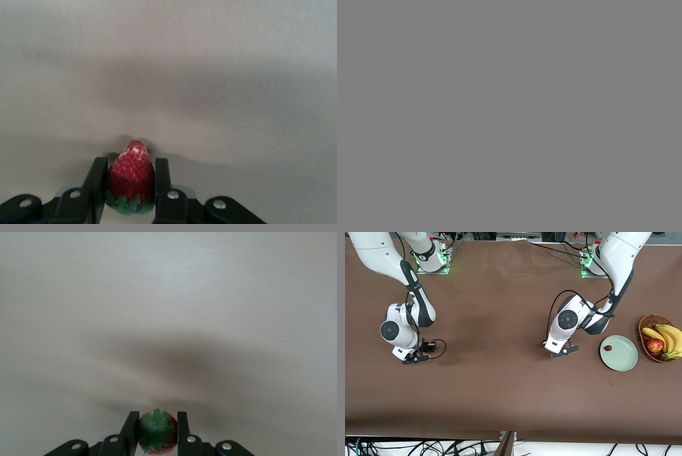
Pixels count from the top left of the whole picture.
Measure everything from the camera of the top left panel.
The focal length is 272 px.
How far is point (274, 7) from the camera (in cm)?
14.8
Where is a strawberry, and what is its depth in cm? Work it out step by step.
Position in the image: (131, 181)
Edge pixels: (130, 142), (130, 213)
Size in the image = 213 - 142 = 71 px
Physical size: about 3.7 cm
Depth = focal length * physical size / size in the image = 272 * 3.7 / 71 = 14.2 cm
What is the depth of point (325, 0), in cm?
14.7
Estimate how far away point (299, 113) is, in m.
0.161
